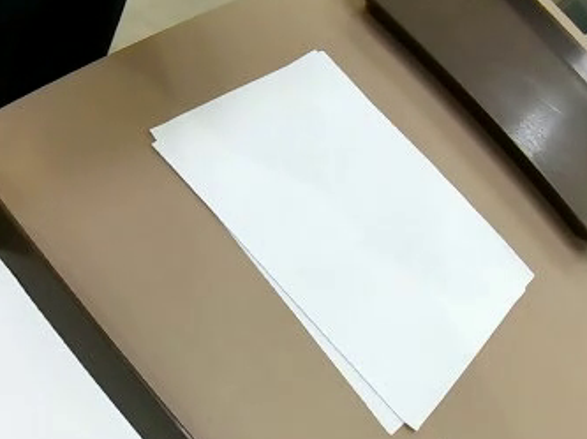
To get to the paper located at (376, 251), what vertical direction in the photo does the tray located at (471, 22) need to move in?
Down

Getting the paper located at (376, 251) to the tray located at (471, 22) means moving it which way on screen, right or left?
Right

